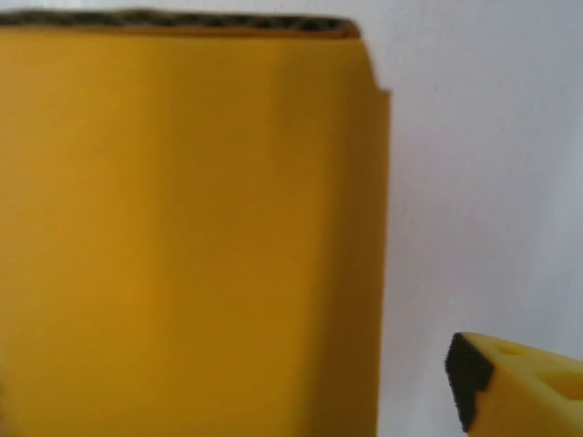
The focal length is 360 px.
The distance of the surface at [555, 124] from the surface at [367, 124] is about 8.5 cm.
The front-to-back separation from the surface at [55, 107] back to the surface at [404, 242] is 4.1 cm.
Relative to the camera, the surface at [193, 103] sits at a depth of 12.0 cm.
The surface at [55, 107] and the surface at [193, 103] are 4.5 cm apart.
